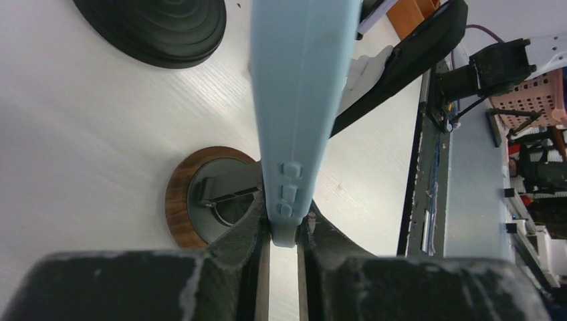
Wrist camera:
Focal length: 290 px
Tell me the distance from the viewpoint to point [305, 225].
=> 9.9 cm.
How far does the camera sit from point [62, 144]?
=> 16.7 cm.
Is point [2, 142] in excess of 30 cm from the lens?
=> No.
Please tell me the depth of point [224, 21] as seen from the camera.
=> 25.3 cm.
